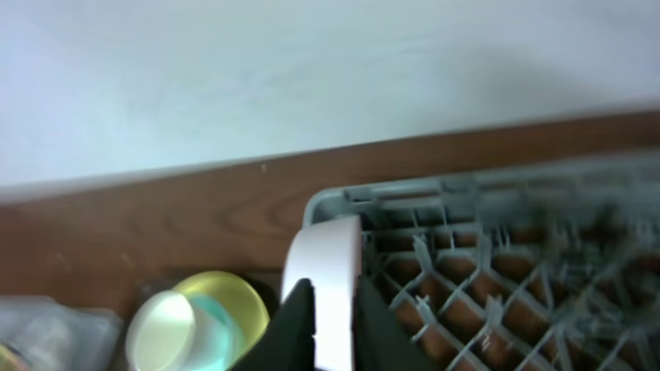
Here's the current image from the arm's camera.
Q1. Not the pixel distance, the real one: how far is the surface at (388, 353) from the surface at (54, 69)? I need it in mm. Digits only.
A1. 563

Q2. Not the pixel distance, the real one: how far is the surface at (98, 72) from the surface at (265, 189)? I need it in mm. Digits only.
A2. 268

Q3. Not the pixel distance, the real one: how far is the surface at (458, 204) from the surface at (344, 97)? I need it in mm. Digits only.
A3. 188

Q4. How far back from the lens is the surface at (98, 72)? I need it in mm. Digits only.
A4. 433

